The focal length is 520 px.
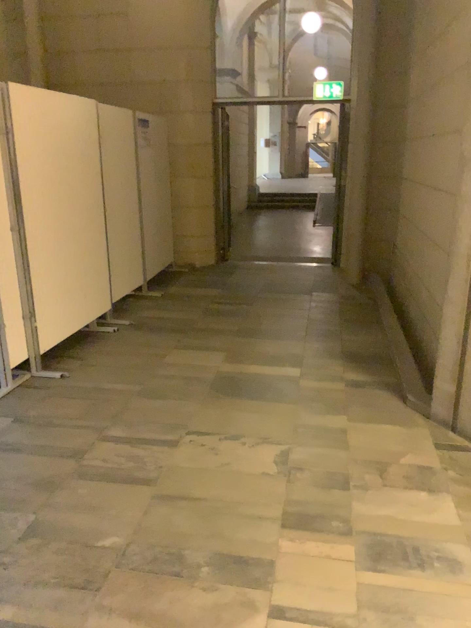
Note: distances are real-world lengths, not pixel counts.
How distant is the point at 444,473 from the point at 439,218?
208cm

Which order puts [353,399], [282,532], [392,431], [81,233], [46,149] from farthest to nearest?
[81,233]
[46,149]
[353,399]
[392,431]
[282,532]

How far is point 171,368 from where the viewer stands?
3.79 m

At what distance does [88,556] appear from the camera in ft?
6.61

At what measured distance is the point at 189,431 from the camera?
2.93 m

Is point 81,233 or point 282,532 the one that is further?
point 81,233

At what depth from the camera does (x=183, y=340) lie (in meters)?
4.33

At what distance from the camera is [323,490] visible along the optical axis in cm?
241

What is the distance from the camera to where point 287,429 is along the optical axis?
296cm

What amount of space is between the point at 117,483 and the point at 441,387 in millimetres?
1865

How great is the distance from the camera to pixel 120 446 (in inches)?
109

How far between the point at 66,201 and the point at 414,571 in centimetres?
330

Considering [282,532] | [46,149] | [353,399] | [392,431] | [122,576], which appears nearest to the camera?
[122,576]

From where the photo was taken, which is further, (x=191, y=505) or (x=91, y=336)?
(x=91, y=336)

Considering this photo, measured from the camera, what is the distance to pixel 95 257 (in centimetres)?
451

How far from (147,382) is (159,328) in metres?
1.12

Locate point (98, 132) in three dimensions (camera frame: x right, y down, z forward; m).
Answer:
(-1.16, -1.48, 4.41)

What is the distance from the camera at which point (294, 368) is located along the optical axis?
379 cm

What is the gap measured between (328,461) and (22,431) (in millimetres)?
1704

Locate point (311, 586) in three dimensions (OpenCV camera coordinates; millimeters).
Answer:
(277, 1005, 1874)

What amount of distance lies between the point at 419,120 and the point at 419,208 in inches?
30.3

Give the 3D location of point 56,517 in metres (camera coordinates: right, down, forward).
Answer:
(-0.77, 0.90, 2.24)
